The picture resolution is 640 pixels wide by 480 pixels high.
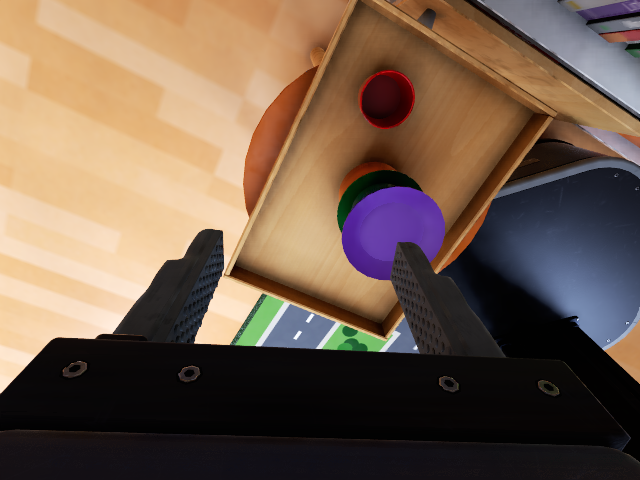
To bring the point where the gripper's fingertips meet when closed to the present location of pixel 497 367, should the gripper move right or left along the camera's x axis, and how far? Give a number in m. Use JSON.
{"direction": "right", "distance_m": 0.043}

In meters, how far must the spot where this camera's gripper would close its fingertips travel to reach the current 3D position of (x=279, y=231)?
0.286

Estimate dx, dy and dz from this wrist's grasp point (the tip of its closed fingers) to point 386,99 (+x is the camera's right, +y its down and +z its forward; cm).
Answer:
(7.6, -15.8, 21.7)

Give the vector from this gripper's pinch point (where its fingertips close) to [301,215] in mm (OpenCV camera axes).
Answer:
(-18, -37, 274)

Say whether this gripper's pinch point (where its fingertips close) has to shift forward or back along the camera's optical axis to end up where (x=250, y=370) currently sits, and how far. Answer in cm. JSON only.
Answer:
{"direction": "back", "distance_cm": 9.5}

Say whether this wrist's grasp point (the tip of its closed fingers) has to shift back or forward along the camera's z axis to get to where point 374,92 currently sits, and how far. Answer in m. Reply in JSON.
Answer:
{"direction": "forward", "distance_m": 0.213}

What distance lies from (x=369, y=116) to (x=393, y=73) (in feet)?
0.179

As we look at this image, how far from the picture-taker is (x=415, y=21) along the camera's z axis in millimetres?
327

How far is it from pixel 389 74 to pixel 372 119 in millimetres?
46

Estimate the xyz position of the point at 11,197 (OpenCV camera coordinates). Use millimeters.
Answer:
(-746, -103, 856)

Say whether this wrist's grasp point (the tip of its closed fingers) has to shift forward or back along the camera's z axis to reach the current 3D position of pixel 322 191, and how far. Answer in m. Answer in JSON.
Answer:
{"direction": "forward", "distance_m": 0.261}

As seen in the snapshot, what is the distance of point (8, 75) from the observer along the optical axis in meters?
0.742

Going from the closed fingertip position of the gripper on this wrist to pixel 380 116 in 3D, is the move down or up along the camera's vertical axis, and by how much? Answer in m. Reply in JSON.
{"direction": "up", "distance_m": 0.142}

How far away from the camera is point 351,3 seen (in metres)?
0.319

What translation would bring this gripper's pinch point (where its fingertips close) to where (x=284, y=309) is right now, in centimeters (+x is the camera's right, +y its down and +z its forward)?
(-9.8, 19.4, 86.2)

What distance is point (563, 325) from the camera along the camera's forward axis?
0.751m

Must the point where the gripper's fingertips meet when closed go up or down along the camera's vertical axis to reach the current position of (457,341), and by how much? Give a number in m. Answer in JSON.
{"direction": "down", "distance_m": 0.023}

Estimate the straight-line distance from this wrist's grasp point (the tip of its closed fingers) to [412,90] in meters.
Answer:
0.252

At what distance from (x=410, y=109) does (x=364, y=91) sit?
0.057 meters

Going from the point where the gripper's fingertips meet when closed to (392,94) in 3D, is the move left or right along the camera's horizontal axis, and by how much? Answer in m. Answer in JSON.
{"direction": "right", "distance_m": 0.082}
